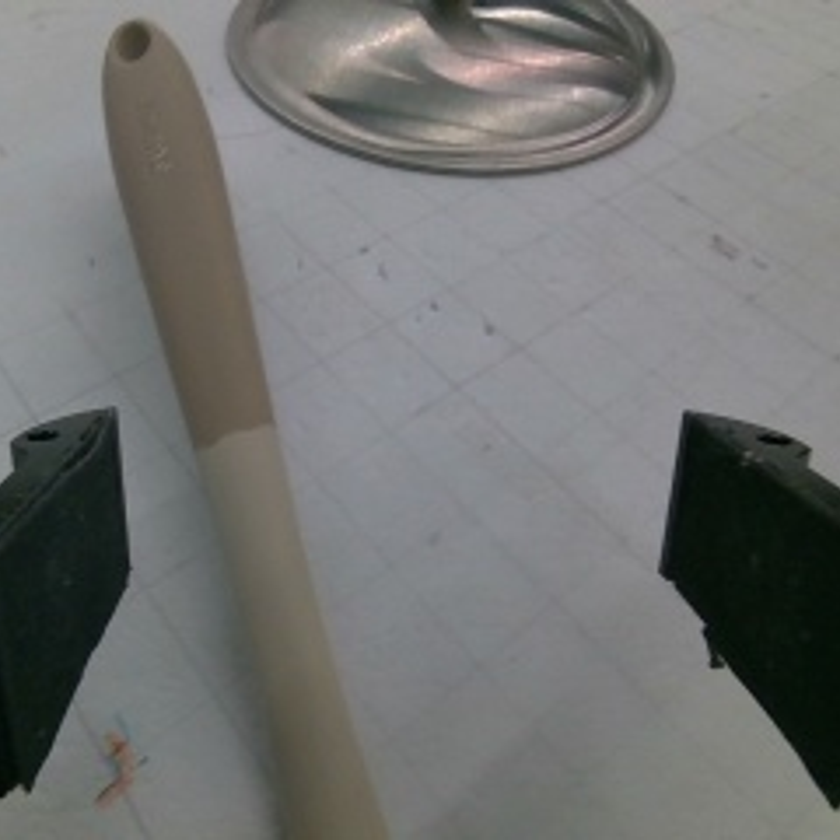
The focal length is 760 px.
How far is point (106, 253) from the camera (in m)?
0.192
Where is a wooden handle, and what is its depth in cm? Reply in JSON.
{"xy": [309, 747], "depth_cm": 12.3}
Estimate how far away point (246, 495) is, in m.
0.144
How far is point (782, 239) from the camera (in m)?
0.203
